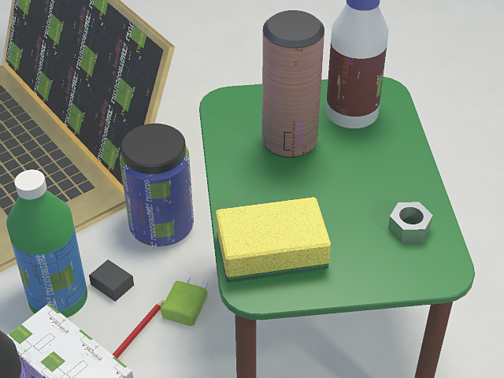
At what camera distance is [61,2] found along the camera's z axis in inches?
47.42

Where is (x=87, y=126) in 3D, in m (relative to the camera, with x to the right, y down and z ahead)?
(-0.217, -0.082, 1.203)

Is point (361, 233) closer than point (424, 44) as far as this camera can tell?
Yes

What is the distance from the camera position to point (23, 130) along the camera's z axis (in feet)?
4.095

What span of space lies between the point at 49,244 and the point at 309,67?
34.8cm

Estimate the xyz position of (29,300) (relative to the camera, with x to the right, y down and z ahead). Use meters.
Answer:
(-0.250, 0.125, 1.030)

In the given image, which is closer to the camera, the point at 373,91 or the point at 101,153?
the point at 373,91

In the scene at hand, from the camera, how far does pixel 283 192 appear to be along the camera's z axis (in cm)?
83.0

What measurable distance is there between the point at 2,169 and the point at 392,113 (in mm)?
547

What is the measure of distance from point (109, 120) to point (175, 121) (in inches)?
5.53

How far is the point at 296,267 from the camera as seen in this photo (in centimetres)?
75.6

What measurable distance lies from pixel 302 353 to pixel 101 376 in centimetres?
23.1

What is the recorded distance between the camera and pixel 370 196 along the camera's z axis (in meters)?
0.826

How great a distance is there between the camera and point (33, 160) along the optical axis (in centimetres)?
120.7

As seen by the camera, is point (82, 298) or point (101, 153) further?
point (101, 153)

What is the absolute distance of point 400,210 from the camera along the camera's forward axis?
79.0 cm

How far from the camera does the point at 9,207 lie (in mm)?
1145

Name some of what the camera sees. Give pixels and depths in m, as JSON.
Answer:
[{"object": "charger", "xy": [184, 302], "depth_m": 1.030}, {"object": "jar", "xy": [157, 184], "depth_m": 1.034}]
